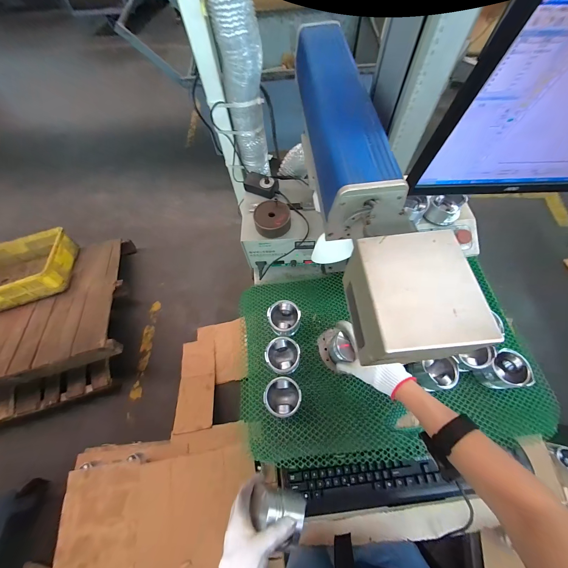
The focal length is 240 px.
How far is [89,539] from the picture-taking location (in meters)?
0.900

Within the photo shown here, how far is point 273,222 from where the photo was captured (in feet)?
1.891

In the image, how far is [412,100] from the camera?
1.077ft

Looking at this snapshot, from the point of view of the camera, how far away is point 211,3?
1.309 feet

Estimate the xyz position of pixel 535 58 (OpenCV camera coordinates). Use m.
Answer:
(0.303, -0.271, 0.292)

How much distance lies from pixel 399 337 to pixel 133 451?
1.364m

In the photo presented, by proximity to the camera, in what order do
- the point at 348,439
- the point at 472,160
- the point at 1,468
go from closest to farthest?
the point at 472,160 < the point at 348,439 < the point at 1,468

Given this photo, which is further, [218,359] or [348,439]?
[218,359]

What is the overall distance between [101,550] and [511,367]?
146.2 cm

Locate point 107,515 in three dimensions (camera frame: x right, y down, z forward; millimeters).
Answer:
(-676, 888, 930)

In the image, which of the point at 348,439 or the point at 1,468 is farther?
the point at 1,468

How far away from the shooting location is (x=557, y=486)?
0.540 m

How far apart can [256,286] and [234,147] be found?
1.244 feet

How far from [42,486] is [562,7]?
196.3 cm

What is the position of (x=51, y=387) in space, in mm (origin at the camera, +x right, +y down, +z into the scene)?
(-1192, 530, 1242)

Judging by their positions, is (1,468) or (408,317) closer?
(408,317)

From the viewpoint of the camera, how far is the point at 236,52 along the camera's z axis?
0.451 m

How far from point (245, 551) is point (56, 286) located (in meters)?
1.591

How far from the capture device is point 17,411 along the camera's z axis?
120.4cm

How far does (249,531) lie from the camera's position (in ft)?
1.160

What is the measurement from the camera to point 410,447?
52.0 cm

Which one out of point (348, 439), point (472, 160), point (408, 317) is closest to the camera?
point (408, 317)

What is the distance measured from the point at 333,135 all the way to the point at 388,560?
77.5 cm
